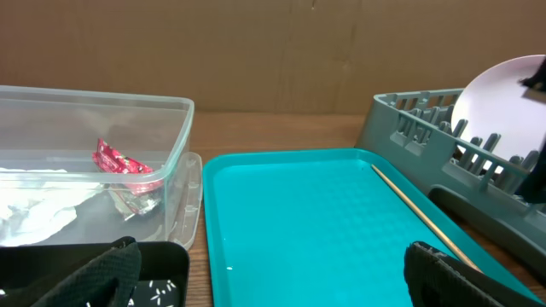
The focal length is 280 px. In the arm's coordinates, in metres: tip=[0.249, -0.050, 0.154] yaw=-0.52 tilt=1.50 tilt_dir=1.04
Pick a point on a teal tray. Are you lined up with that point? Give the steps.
Teal tray: at (313, 228)
Spot straight below the gripper: below the picture
Gap right in the picture ≈ 0.067 m
Gap up in the picture ≈ 0.177 m
Picture right, in the arm's axes = (cos(yaw), sin(yaw)) = (cos(-0.52), sin(-0.52)) = (0.868, -0.497)
Picture up, in the arm's axes = (-sin(yaw), cos(yaw)) = (0.497, 0.868)
Move = gap right * picture right + gap up * picture up = 0.067 * (0.868, -0.497) + 0.177 * (0.497, 0.868) = (0.146, 0.120) m
Target = tip + move = (0.249, -0.050) + (0.146, 0.120) = (0.395, 0.070) m
Distance to move = sqrt(0.146^2 + 0.120^2) = 0.189 m
Lined up (within 0.02 m)? 0.189 >= 0.02, so no
